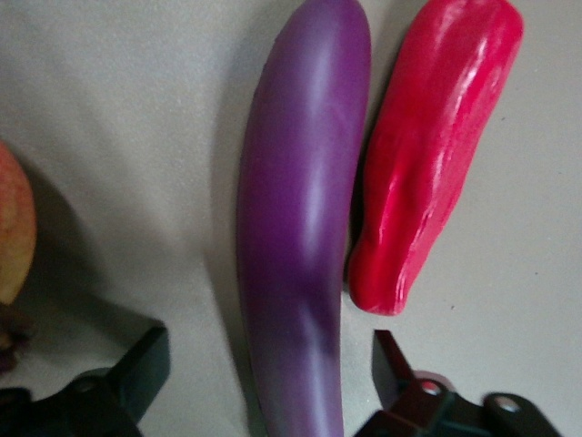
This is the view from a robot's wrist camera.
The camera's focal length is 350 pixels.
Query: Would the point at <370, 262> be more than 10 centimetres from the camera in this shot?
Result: yes
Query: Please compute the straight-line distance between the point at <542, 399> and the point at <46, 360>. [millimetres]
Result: 334 millimetres
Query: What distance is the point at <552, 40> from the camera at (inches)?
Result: It's roughly 7 inches from the lens.
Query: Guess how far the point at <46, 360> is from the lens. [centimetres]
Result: Estimated at 13 centimetres.
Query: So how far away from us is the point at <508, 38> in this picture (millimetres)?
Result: Approximately 120 millimetres.
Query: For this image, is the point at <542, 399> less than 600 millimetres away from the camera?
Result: yes
